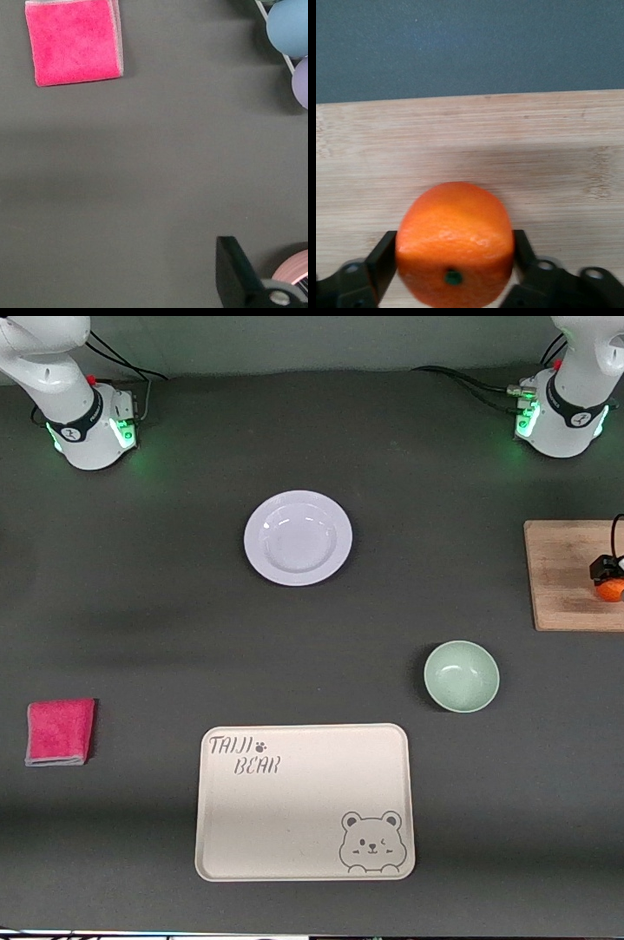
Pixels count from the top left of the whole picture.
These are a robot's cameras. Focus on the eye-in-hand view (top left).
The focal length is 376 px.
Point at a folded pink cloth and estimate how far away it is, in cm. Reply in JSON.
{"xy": [75, 37], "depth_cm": 50.4}
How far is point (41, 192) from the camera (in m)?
0.574
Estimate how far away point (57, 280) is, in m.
0.608
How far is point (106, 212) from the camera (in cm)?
57.7
